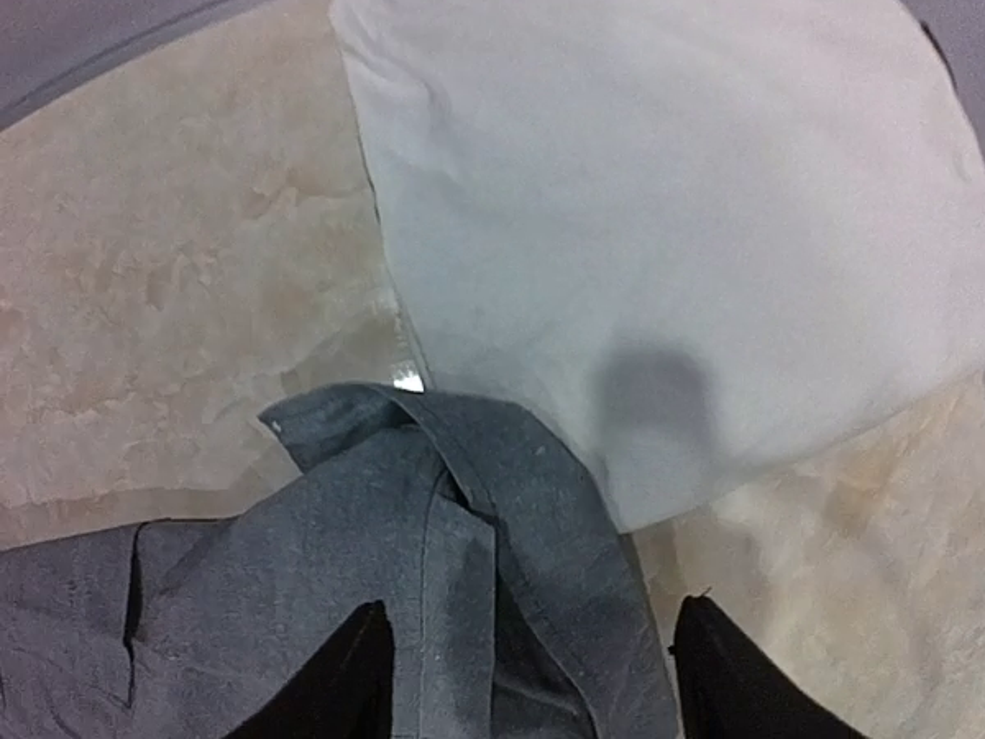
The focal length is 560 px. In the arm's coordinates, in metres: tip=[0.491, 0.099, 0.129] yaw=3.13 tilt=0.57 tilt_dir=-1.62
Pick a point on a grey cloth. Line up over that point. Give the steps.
Grey cloth: pixel (444, 508)
Where the gripper would land: (527, 548)
Gap right in the image ≈ -0.024 m
Gap up in the image ≈ 0.016 m
Image right, in the arm's axes = (cos(yaw), sin(yaw)) = (cos(3.13), sin(3.13)) = (-1.000, 0.012)
Image up, in the arm's axes = (-sin(yaw), cos(yaw)) = (-0.012, -1.000)
Move = gap right · image right + gap up · image up = -0.024 · (-1.000, 0.012) + 0.016 · (-0.012, -1.000) = (0.024, -0.016) m
New position = tip + move = (0.491, 0.099) + (0.024, -0.016) = (0.515, 0.083) m
Length of the move = √(0.024² + (-0.016)²) = 0.029 m
Lined up to begin with (within 0.02 m)? 0.029 ≥ 0.02, so no
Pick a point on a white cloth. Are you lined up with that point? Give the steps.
White cloth: pixel (698, 222)
Where the gripper would land: (527, 548)
Gap right in the image ≈ 0.063 m
Gap up in the image ≈ 0.107 m
Image right, in the arm's axes = (cos(yaw), sin(yaw)) = (cos(3.13), sin(3.13)) = (-1.000, 0.012)
Image up, in the arm's axes = (-sin(yaw), cos(yaw)) = (-0.012, -1.000)
Move = gap right · image right + gap up · image up = 0.063 · (-1.000, 0.012) + 0.107 · (-0.012, -1.000) = (-0.064, -0.106) m
New position = tip + move = (0.491, 0.099) + (-0.064, -0.106) = (0.427, -0.007) m
Length of the move = √((-0.064)² + (-0.106)²) = 0.124 m
Lined up (within 0.02 m)? 0.124 ≥ 0.02, so no
